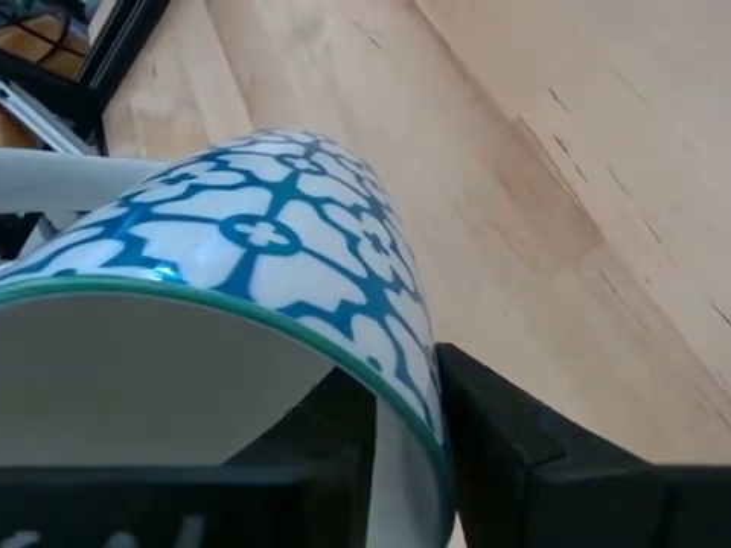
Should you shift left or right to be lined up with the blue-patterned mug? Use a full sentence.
For alignment with the blue-patterned mug, the direction of travel is left.
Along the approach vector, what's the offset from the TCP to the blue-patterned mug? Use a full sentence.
The forward offset of the blue-patterned mug from the gripper's fingertips along the approach axis is 1.3 cm.
